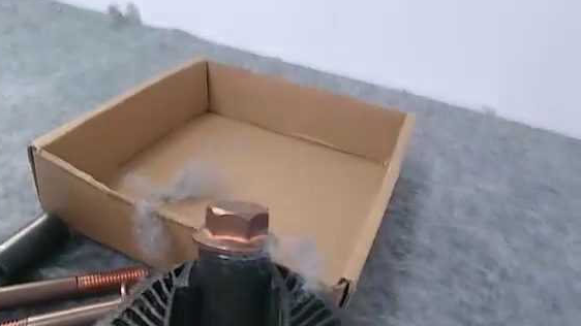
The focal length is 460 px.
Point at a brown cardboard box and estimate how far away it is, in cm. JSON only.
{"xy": [313, 154], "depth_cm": 30.1}
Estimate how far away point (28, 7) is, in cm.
47.9
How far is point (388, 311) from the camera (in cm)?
20.7
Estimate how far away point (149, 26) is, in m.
0.472
